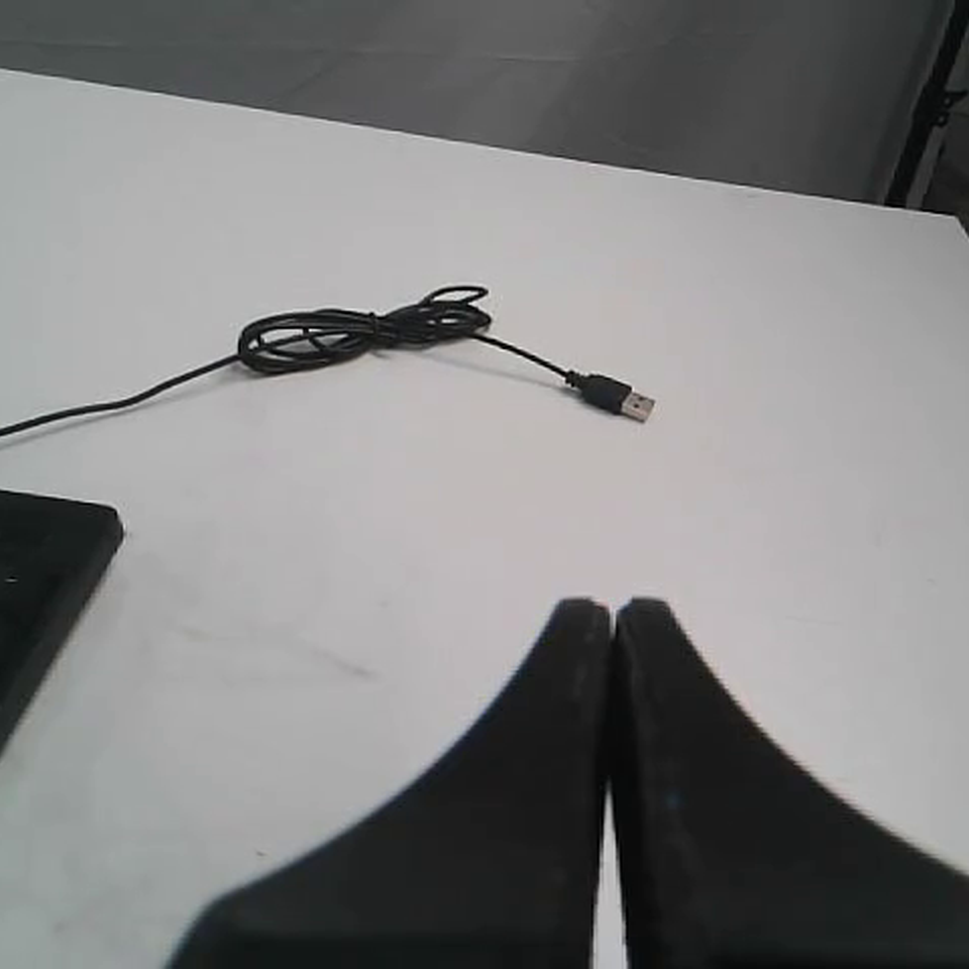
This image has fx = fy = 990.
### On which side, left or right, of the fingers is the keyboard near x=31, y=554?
left

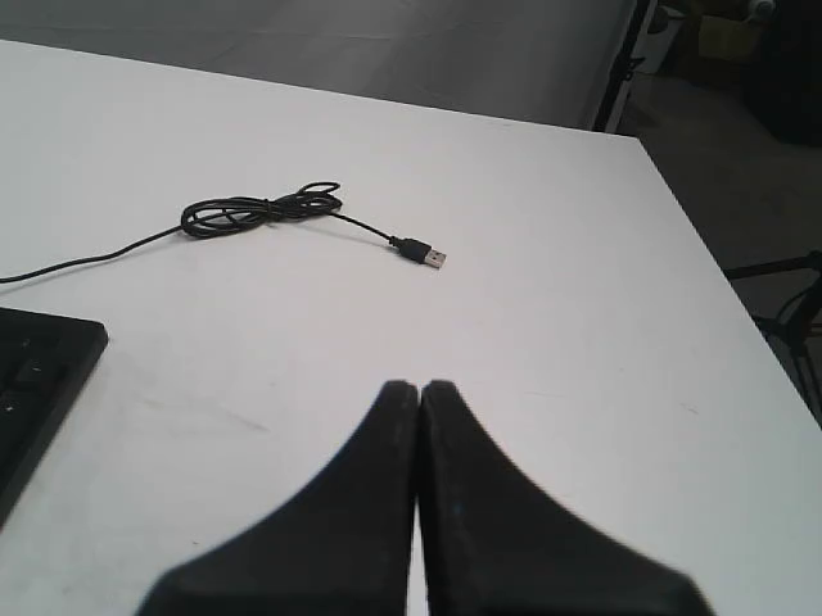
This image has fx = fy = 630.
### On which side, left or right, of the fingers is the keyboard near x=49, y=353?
left

